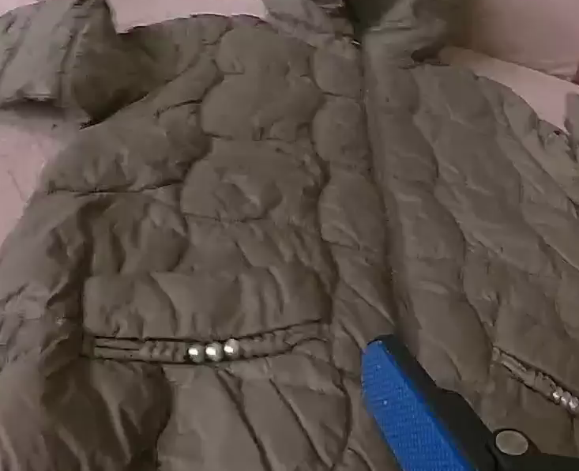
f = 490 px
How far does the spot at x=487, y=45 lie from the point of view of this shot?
Close to 0.732 metres.
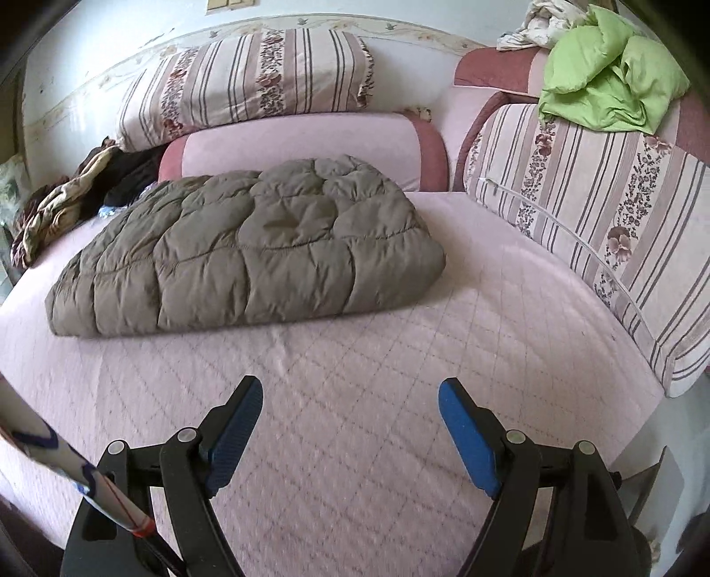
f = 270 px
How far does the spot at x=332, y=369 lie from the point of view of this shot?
Close to 0.244 metres.
